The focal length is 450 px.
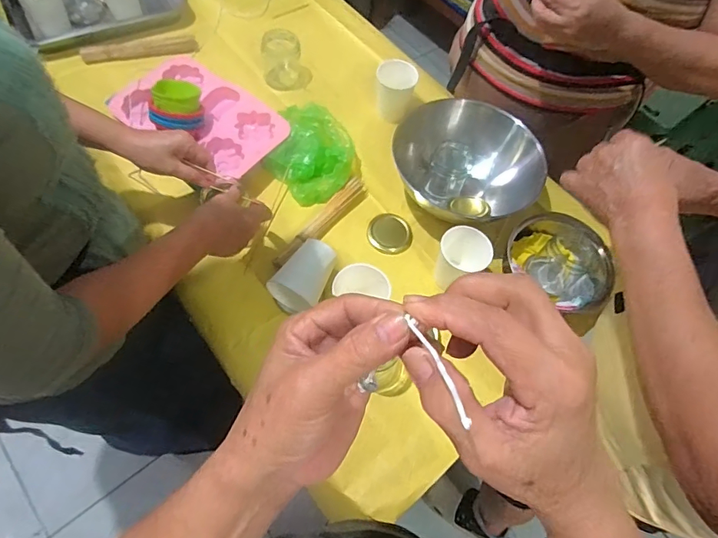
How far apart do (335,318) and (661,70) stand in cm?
62.2

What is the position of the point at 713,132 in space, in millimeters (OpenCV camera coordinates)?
(996, -384, 1239)

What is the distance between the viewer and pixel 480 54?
0.720 meters

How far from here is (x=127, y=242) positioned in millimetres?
548

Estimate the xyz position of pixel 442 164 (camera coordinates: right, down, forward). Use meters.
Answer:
(0.137, -0.170, 0.727)

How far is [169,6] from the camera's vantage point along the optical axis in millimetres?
865

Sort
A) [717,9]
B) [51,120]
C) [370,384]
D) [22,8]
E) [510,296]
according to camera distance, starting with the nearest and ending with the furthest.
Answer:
[510,296] → [370,384] → [51,120] → [717,9] → [22,8]

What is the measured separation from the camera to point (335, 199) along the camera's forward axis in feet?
2.307

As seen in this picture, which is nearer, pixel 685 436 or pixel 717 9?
pixel 685 436

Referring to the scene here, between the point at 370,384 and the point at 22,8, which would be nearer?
the point at 370,384

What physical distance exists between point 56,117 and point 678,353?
1.781 feet

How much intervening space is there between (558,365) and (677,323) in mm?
237

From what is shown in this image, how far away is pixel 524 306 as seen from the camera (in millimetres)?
209

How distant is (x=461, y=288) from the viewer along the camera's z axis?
0.224 m

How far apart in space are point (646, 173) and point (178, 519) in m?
0.466

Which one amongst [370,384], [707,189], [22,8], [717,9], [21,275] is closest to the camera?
[370,384]

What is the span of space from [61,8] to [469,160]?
74.5cm

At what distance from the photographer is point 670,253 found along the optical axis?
382 millimetres

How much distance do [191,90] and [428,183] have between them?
393 mm

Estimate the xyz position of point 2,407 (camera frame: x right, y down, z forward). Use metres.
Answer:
(-0.408, 0.159, 0.520)

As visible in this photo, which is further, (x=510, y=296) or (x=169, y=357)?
(x=169, y=357)

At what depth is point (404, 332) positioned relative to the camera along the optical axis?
0.218 m

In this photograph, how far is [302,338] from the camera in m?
0.242
